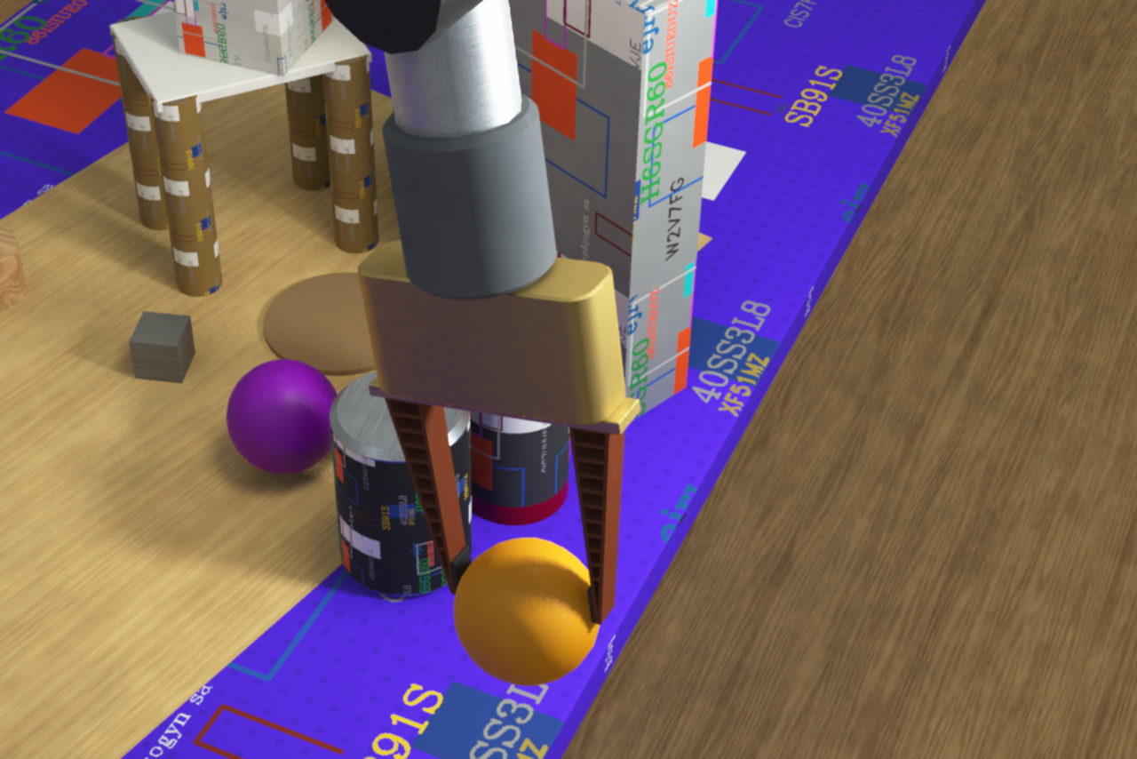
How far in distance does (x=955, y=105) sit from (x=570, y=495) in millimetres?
2220

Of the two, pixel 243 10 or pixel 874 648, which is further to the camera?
pixel 874 648

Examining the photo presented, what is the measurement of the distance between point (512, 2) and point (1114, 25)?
8.428ft

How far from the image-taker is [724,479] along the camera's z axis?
2.504 m

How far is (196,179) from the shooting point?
3.949 ft

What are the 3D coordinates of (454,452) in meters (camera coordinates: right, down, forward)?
(-0.060, 0.038, 1.009)

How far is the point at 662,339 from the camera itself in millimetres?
1155

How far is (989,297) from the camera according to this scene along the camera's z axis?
280.5 centimetres

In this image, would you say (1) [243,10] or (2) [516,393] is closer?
(2) [516,393]

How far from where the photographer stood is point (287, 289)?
126.2 cm

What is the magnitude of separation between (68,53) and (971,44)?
7.121ft

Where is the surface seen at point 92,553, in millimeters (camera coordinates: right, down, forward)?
(-267, 98, 1085)

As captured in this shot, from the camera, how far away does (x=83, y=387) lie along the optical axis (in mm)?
1191

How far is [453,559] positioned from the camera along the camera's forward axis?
862mm

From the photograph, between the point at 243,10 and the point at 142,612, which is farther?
the point at 243,10

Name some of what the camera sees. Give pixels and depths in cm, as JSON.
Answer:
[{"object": "coaster", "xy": [322, 325], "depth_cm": 123.5}]

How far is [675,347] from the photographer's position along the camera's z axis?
1.169 meters

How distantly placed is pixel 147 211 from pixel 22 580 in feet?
1.075
